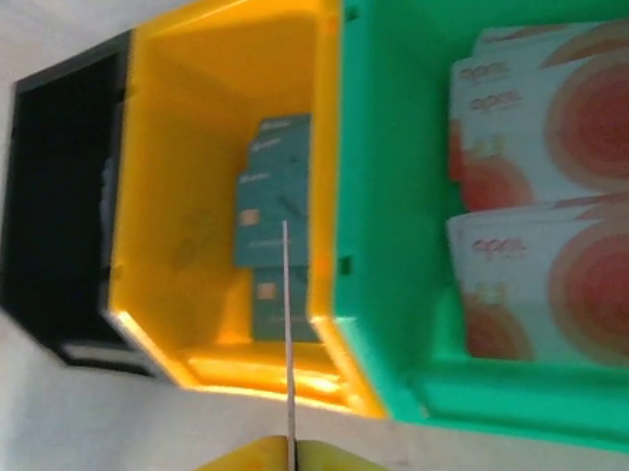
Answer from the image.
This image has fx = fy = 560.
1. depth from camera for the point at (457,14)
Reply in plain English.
The point at (457,14) appears at a camera distance of 0.230 meters.
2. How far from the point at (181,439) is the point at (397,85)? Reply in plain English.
distance from the point at (397,85) to the point at (181,439) is roughly 0.239 meters
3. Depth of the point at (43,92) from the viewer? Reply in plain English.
The point at (43,92) has a depth from the camera of 0.328 meters.
